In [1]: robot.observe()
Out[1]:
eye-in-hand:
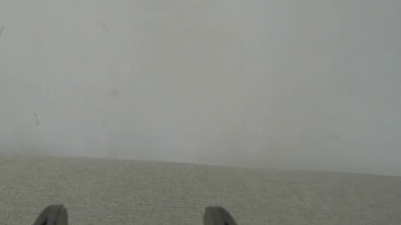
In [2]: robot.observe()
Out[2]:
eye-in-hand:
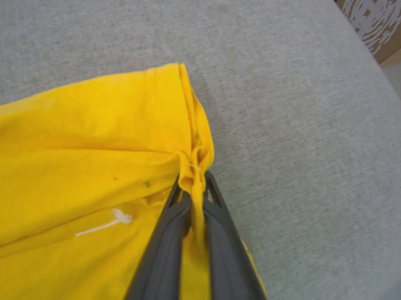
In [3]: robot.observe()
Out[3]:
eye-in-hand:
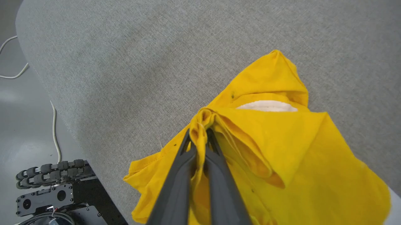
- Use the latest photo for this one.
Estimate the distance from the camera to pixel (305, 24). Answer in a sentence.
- From where the picture was taken, pixel (305, 24) is about 13.9 centimeters away.
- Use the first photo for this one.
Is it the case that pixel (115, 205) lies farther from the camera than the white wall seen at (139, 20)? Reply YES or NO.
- NO
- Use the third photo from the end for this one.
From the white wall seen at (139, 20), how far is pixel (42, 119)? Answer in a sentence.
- As the crow flies, the white wall seen at (139, 20) to pixel (42, 119) is 20.3 centimeters.
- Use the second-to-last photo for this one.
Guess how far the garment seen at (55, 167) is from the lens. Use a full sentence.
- The distance between the camera and the garment seen at (55, 167) comes out to 11.6 centimeters.
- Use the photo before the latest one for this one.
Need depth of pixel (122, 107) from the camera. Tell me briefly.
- Looking through the camera, pixel (122, 107) is about 12.1 centimeters away.
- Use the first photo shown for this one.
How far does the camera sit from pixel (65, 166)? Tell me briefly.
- The distance from the camera to pixel (65, 166) is 38.6 centimeters.
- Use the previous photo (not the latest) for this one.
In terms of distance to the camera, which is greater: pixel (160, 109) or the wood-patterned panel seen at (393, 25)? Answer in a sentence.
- Comparing pixel (160, 109) with the wood-patterned panel seen at (393, 25), the object at greater depth is the wood-patterned panel seen at (393, 25).
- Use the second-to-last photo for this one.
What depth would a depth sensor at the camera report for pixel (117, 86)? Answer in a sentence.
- From where the picture was taken, pixel (117, 86) is about 12.2 centimeters away.
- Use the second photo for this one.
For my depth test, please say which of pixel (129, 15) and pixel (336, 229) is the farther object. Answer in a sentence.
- Between pixel (129, 15) and pixel (336, 229), the object deeper in the scene is pixel (129, 15).
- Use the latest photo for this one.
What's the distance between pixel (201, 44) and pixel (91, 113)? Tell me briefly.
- The 3D distance between pixel (201, 44) and pixel (91, 113) comes to 15.6 centimeters.
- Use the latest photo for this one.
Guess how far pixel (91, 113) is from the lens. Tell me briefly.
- Pixel (91, 113) lies at roughly 19.0 centimeters from the camera.
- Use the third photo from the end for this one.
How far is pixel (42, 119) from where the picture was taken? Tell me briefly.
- From the lens, pixel (42, 119) is about 52.8 centimeters away.
